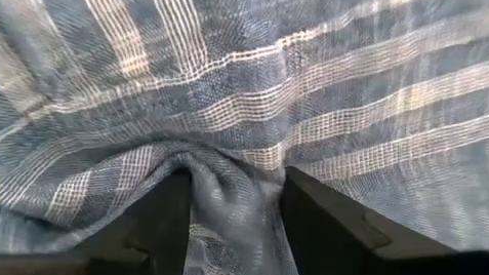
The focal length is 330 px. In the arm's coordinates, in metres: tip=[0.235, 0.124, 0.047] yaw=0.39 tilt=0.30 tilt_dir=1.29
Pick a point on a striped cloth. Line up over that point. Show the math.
Striped cloth: pixel (220, 167)
Where the gripper would land: (236, 187)
Error right in the image: about -0.006 m
Error up in the image: about 0.008 m
Image right, in the arm's axes = (cos(yaw), sin(yaw)) = (cos(0.39), sin(0.39)) = (0.925, 0.380)
Image up, in the arm's axes = (-sin(yaw), cos(yaw)) = (-0.380, 0.925)
Move = error right * image right + error up * image up = -0.006 * (0.925, 0.380) + 0.008 * (-0.380, 0.925) = (-0.009, 0.005) m
Target = tip + move = (0.235, 0.124) + (-0.009, 0.005) = (0.226, 0.129) m
Distance to move = sqrt((-0.009)^2 + 0.005^2) = 0.010 m
Lined up already (within 0.02 m)? 0.010 < 0.02, so yes
